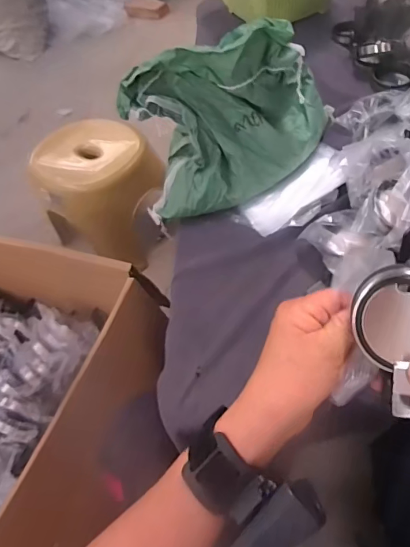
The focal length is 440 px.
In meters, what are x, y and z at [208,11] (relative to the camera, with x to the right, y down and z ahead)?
(0.005, -0.593, 0.934)

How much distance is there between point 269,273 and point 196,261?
0.093 m

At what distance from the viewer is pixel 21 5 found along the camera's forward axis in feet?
6.307

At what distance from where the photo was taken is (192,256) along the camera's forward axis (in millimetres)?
559

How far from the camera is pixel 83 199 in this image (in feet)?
3.669

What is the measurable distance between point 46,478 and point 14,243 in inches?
19.54

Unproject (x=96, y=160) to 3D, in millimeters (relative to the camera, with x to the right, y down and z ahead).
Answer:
(-251, -277, 1084)

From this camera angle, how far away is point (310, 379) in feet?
0.999

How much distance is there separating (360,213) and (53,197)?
0.836 m

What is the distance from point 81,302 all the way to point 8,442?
0.887 feet

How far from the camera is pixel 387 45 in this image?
64.3 centimetres

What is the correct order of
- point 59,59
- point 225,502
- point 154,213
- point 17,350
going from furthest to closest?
point 59,59
point 17,350
point 154,213
point 225,502

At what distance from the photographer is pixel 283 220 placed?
0.544m

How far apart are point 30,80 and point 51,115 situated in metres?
0.195

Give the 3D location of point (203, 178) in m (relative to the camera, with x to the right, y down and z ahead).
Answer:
(0.000, -0.124, 0.561)

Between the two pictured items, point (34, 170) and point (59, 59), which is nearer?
point (34, 170)

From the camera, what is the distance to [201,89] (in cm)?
53.5

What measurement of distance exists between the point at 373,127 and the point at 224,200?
236 millimetres

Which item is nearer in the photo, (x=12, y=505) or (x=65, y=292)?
(x=12, y=505)

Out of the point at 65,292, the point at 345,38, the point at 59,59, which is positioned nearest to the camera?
the point at 345,38

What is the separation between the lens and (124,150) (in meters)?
1.068

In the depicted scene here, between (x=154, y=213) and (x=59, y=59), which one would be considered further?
(x=59, y=59)

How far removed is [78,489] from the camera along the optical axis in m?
0.642
